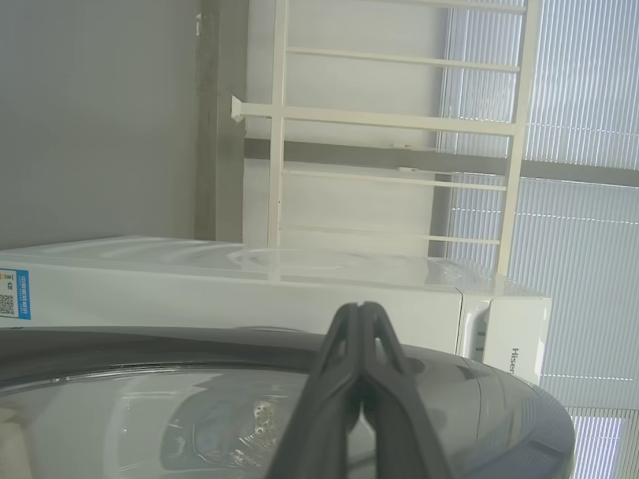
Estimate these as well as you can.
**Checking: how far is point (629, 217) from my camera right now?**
106.1 cm

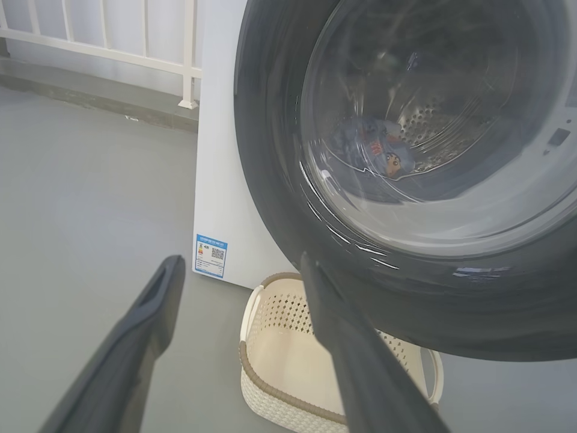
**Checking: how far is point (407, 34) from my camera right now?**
39.4 cm

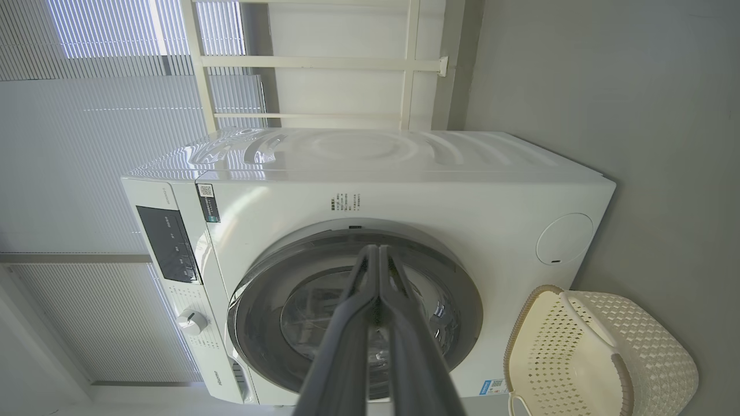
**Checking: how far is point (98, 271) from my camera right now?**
123.9 cm

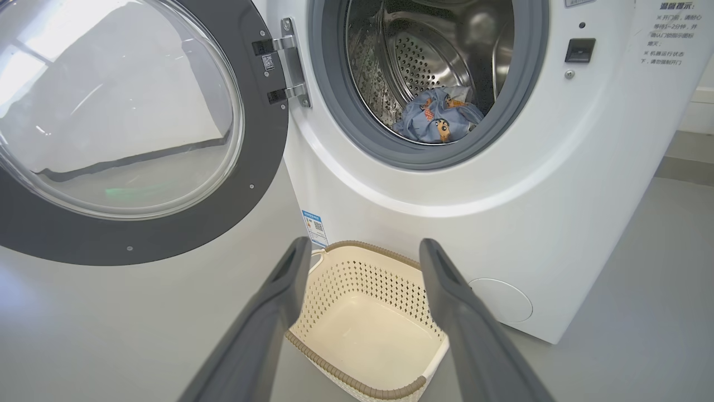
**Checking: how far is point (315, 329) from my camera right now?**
53.4 cm

